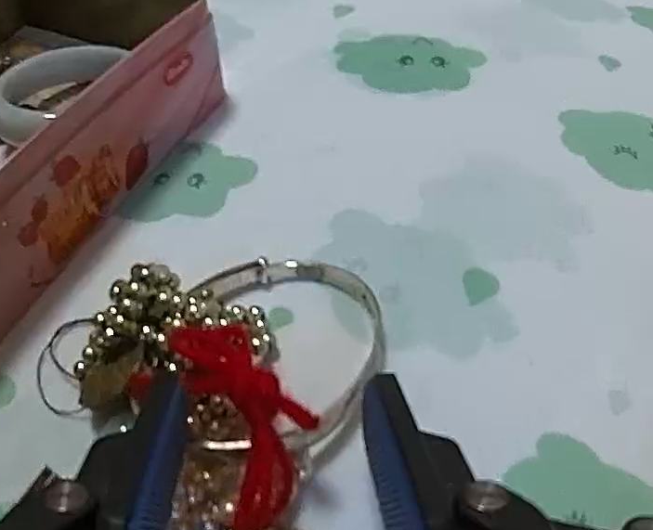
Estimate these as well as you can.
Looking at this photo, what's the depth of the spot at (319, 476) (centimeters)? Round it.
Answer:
13 centimeters.
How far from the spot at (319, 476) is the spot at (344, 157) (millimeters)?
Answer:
113 millimeters.
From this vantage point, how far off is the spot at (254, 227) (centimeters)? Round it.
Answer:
18 centimeters.
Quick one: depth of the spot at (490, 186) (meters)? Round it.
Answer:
0.19 meters.
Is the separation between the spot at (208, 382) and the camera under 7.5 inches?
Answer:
Yes.
